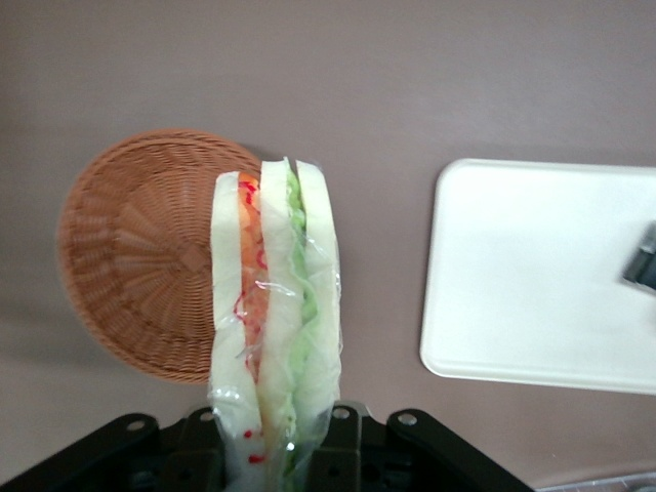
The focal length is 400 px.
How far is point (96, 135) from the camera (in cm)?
48.1
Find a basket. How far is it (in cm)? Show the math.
Pixel: (133, 235)
Opposite edges: (119, 358), (176, 129)
Size in pixels = √((176 - 119)² + (358 - 129)²) = 236 px
True size ≈ 27.8 cm
Depth = focal length × true size / size in pixels = 400 × 27.8 / 236 = 47.1 cm
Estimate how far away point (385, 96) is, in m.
0.447
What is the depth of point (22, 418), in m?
0.568
